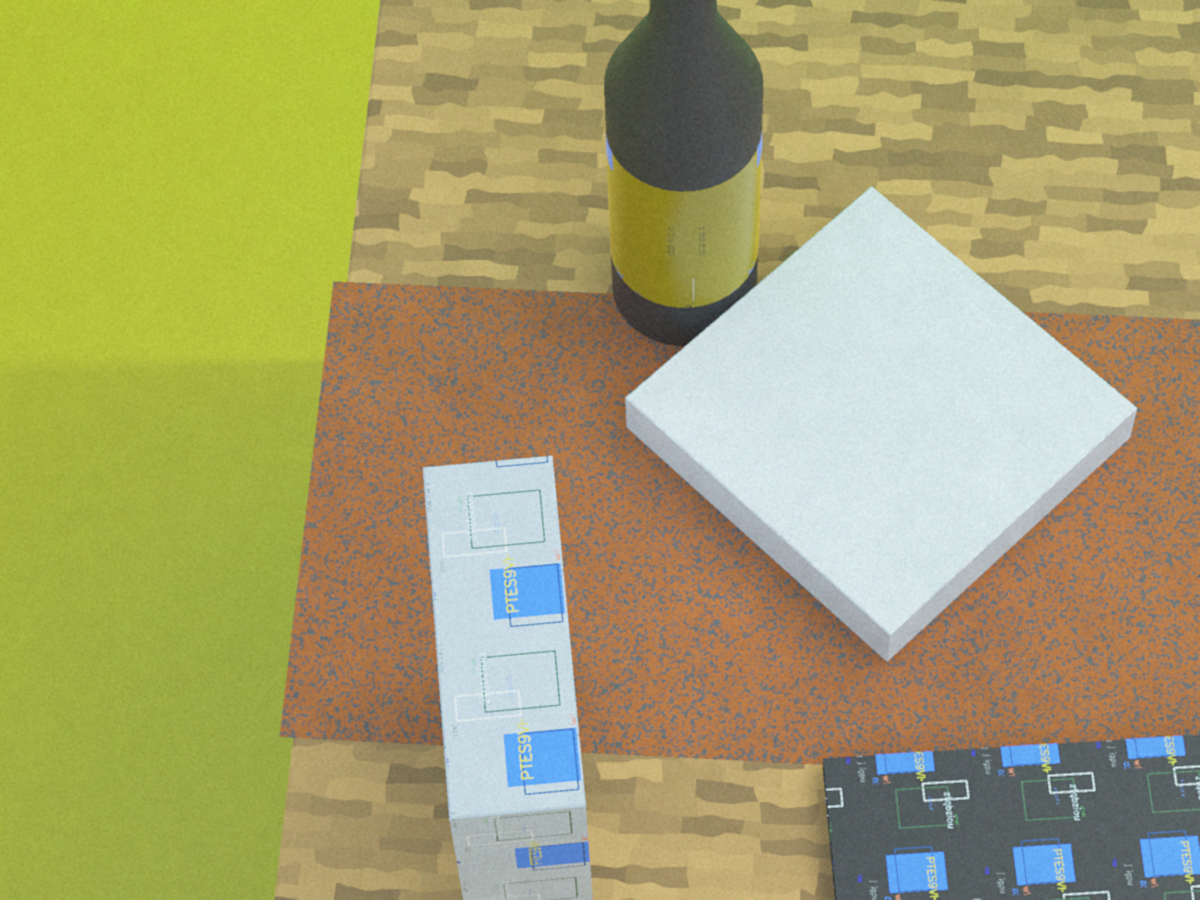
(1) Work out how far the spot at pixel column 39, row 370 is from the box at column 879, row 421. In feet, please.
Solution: 3.4 feet
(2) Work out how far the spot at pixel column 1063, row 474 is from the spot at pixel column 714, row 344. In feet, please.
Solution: 0.6 feet
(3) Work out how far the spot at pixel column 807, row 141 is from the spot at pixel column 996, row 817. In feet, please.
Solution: 1.3 feet
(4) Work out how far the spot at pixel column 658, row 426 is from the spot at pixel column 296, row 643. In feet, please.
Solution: 0.7 feet
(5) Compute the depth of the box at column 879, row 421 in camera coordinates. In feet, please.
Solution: 5.6 feet
